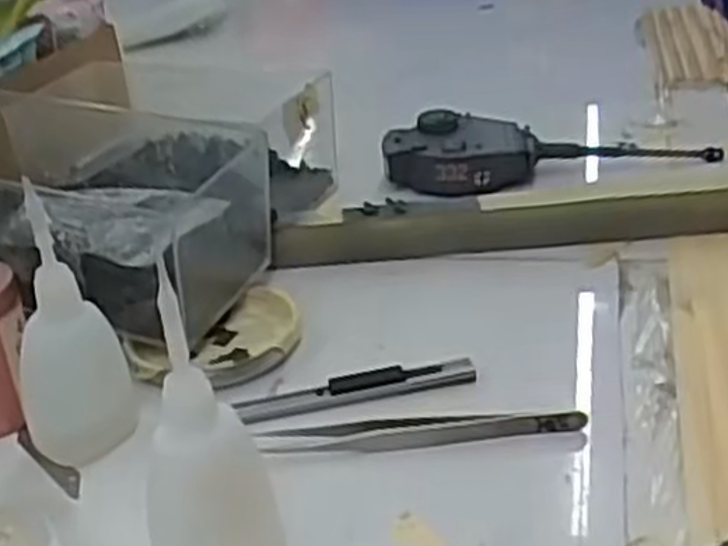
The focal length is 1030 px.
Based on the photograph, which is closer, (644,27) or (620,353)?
(620,353)

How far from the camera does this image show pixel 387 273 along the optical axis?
20.89 inches

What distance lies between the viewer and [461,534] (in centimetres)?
35.7

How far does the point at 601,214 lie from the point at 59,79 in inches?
13.95

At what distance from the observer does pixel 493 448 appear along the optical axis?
0.398 metres

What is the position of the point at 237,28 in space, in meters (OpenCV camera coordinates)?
(-0.130, -0.249, 1.048)

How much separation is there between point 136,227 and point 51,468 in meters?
0.132

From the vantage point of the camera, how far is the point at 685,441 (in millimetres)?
385

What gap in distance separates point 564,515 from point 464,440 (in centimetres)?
5.4

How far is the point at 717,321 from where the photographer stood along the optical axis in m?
0.449

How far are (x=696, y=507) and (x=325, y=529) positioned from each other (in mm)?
127

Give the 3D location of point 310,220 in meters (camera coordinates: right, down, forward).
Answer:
(-0.028, -0.027, 0.524)

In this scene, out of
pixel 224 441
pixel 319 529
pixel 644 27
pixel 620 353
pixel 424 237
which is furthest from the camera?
pixel 644 27

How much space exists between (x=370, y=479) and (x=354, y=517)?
0.022 m

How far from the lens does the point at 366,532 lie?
35.8 centimetres

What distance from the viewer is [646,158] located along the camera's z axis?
2.012 ft

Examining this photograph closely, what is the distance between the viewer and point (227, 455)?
0.313 m

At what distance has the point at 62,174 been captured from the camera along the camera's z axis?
0.599 metres

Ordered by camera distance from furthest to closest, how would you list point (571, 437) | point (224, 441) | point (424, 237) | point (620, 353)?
point (424, 237), point (620, 353), point (571, 437), point (224, 441)

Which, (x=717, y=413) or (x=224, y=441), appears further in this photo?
(x=717, y=413)

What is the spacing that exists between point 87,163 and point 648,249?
317 millimetres

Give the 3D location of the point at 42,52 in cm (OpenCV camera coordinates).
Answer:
(-20.8, -14.3, 65.5)

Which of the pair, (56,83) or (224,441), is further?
(56,83)
